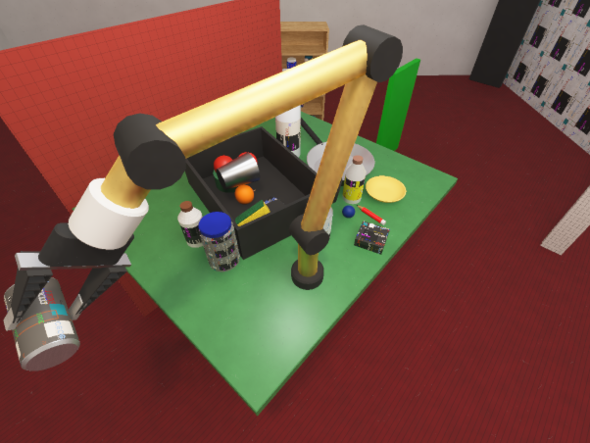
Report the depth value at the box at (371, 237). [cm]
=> 88.1
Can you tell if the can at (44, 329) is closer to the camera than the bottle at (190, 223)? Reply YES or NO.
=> YES.
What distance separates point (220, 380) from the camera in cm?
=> 133.5
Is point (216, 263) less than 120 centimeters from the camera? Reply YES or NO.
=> YES.
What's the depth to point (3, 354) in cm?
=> 142.2
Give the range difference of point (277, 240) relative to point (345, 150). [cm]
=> 34.4
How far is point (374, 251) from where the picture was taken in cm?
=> 87.9
